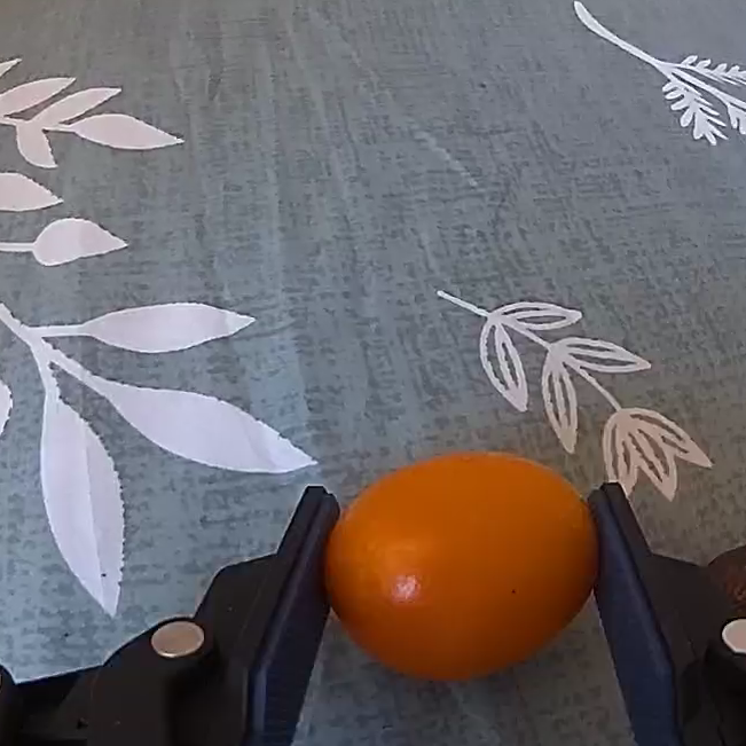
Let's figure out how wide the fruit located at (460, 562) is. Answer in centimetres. 4.2 cm
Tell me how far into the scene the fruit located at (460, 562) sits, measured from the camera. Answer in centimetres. 9.7 cm
